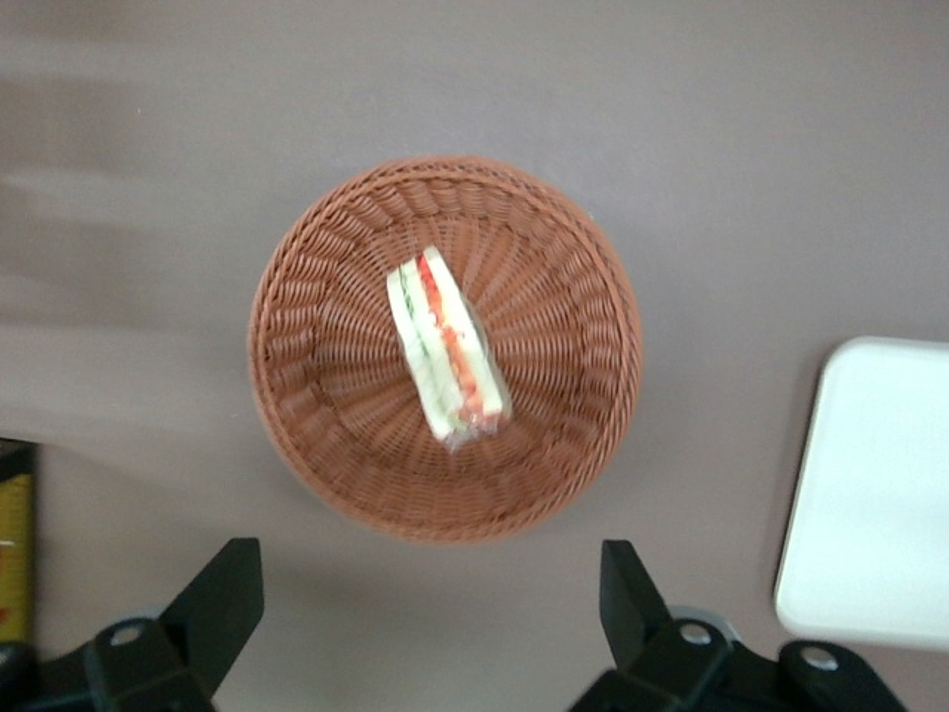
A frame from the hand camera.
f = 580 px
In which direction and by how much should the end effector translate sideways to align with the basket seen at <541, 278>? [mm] About 64 millimetres to the right, I think.
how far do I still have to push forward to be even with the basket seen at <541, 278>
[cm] Roughly 30.9 centimetres.
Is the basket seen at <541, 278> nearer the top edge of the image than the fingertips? Yes.
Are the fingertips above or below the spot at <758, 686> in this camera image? The fingertips appear above the spot at <758, 686> in the camera image.
